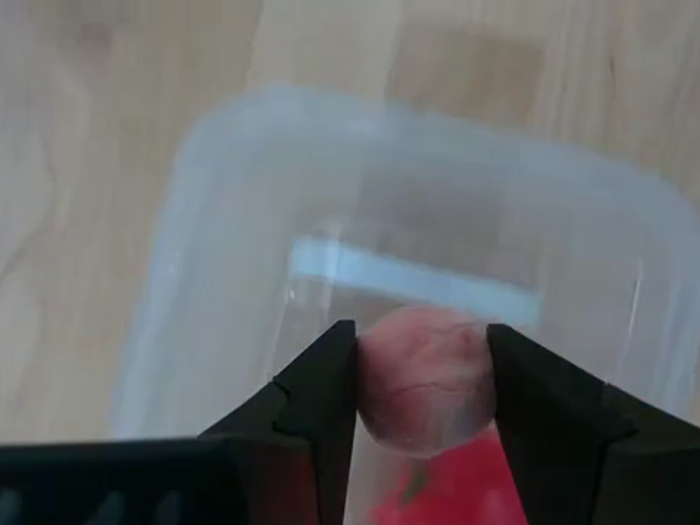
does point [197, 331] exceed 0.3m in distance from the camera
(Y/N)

N

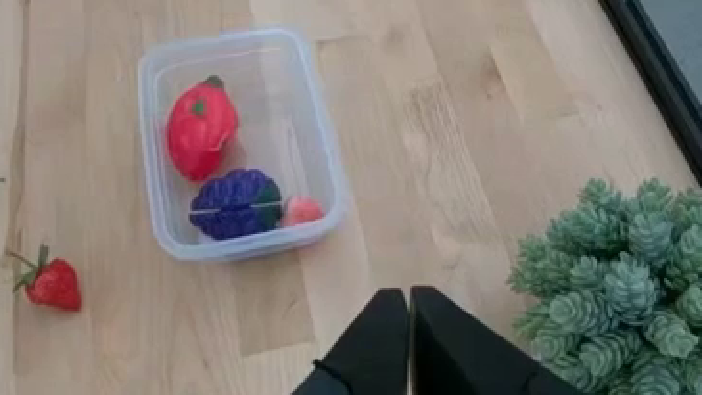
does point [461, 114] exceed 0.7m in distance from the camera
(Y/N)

N

